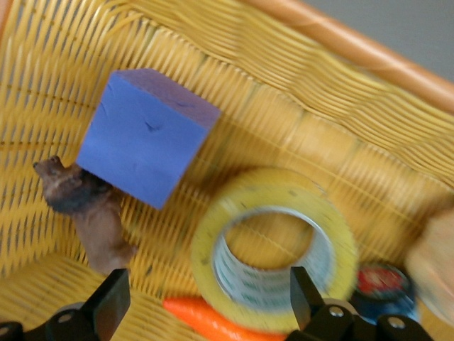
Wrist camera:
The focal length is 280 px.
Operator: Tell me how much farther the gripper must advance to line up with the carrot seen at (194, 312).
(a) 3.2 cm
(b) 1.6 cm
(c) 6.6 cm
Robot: c
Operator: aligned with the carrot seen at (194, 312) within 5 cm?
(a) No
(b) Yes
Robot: a
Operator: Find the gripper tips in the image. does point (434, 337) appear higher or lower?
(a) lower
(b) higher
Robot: a
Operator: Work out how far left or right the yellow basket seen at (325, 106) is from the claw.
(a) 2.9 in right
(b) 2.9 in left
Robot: a
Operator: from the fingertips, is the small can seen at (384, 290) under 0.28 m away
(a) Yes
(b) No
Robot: a
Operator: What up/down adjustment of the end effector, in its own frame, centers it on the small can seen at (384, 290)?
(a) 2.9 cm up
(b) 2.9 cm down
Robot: b
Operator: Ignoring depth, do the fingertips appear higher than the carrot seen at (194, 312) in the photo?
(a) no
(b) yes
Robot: b
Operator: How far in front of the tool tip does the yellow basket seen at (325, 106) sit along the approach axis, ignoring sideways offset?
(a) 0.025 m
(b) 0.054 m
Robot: a
